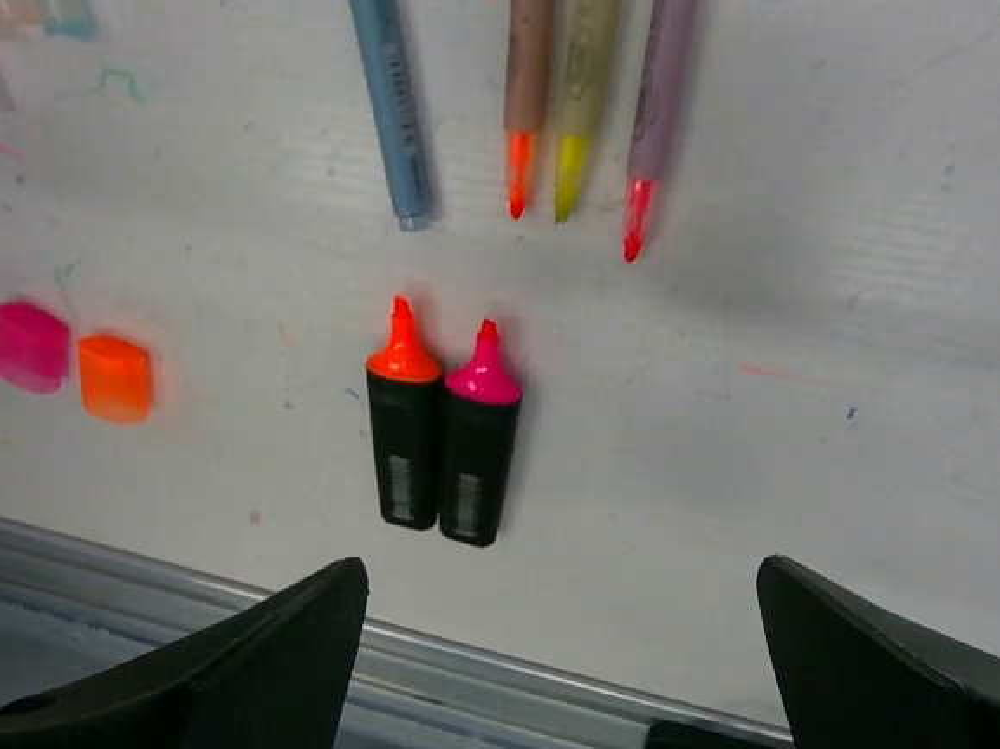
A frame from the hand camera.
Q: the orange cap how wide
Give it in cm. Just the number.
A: 2.8
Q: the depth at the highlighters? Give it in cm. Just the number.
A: 25.3
